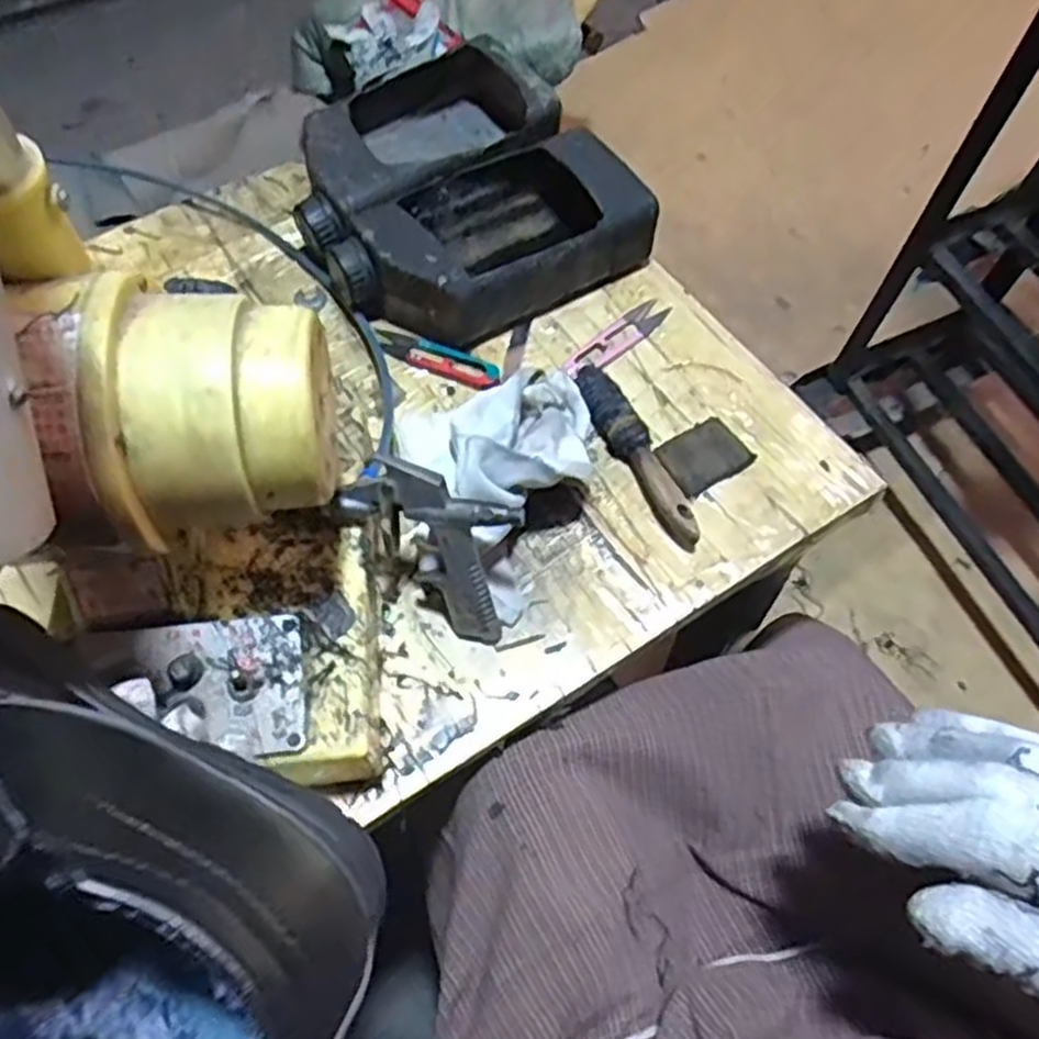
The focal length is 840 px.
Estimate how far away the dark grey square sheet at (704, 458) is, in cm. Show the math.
Opposite edges: (670, 476), (738, 437)
True size parallel to the image plane ≈ 5.2 cm
Apparent size = √((738 - 670)² + (476 - 437)²) = 78 px
Distance from the camera = focal length · true size / apparent size = 840 · 5.2 / 78 = 56.0 cm
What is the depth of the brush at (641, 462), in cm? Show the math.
Opposite edges: (583, 365), (694, 548)
True size parallel to the image plane ≈ 14.2 cm
Apparent size = √((694 - 583)² + (548 - 365)²) = 214 px
Distance from the camera = focal length · true size / apparent size = 840 · 14.2 / 214 = 55.7 cm
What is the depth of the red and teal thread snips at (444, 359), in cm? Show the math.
Opposite edges: (376, 336), (500, 381)
True size parallel to the image plane ≈ 9.4 cm
Apparent size = √((500 - 376)² + (381 - 336)²) = 132 px
Distance from the camera = focal length · true size / apparent size = 840 · 9.4 / 132 = 59.8 cm
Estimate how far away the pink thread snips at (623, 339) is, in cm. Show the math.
Opposite edges: (574, 379), (669, 307)
True size parallel to the image plane ≈ 8.8 cm
Apparent size = √((669 - 574)² + (379 - 307)²) = 119 px
Distance from the camera = focal length · true size / apparent size = 840 · 8.8 / 119 = 62.1 cm
